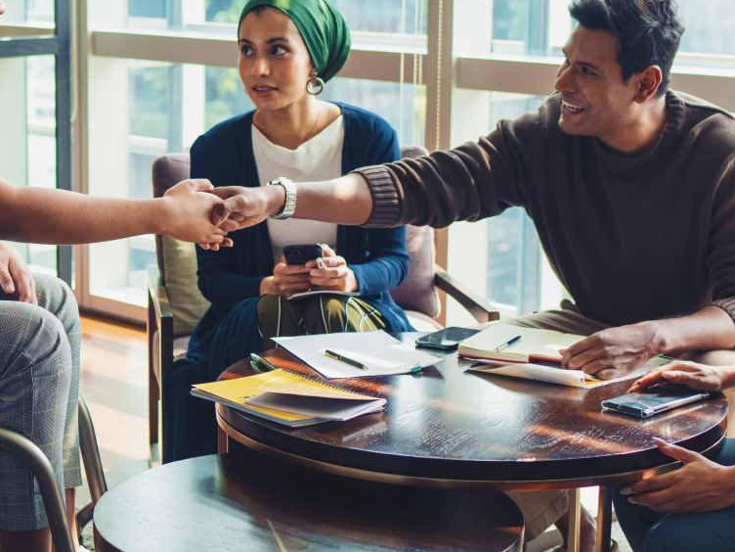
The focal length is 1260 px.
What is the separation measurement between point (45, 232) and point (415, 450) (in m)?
0.77

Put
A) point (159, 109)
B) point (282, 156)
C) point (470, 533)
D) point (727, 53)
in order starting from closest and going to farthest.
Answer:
point (470, 533), point (282, 156), point (727, 53), point (159, 109)

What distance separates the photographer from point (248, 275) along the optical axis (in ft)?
8.91

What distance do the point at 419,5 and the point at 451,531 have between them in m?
2.32

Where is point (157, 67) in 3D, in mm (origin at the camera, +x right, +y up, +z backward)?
(-773, 769, -4603)

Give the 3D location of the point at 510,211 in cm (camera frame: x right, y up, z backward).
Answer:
(43, 19, -381)

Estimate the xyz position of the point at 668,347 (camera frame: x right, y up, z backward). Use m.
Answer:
(0.51, -0.12, -2.20)

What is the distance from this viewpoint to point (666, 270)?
2.43 m

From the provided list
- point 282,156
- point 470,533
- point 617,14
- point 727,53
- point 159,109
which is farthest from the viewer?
point 159,109

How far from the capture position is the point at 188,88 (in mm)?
4556

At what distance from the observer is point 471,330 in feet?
7.83

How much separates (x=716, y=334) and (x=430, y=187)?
628 mm

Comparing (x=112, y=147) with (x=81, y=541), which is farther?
(x=112, y=147)

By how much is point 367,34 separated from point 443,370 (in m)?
2.05

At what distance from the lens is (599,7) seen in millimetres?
2341

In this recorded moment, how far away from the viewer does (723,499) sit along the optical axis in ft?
5.73

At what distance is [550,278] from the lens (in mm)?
3751

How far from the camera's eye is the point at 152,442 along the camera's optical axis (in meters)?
2.96

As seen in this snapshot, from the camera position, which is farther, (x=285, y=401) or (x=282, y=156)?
(x=282, y=156)

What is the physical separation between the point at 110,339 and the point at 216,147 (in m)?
1.88

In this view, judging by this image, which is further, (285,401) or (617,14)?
(617,14)

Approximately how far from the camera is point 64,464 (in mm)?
2210

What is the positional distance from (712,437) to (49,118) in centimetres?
305
